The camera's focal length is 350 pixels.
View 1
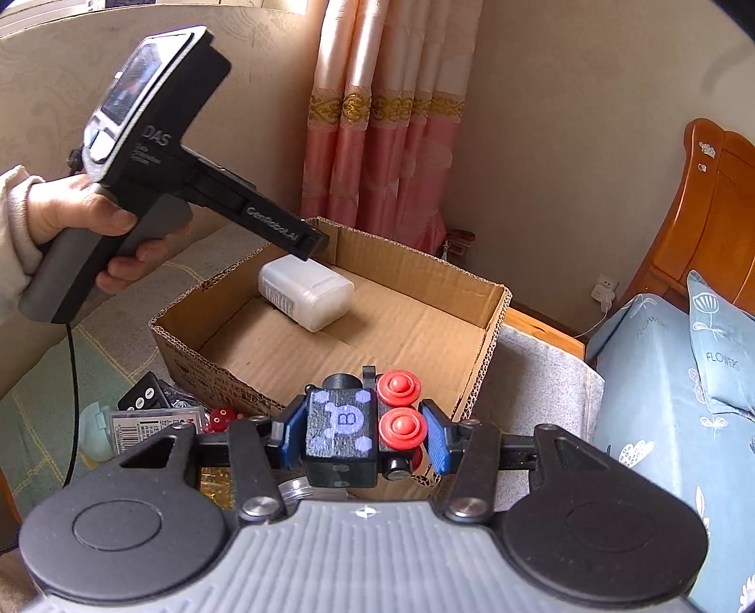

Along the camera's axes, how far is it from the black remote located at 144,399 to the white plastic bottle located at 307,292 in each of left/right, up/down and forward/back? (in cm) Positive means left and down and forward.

[-14.1, -9.8, 7.3]

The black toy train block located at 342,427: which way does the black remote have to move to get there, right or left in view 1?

right

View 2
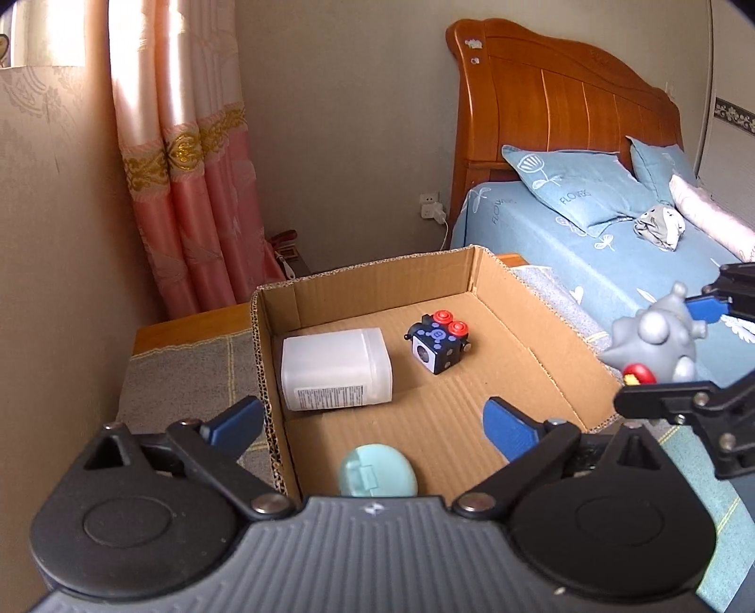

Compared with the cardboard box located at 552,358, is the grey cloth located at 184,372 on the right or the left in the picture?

left

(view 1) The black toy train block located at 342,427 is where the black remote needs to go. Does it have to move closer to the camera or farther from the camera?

closer

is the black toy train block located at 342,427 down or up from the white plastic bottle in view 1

down

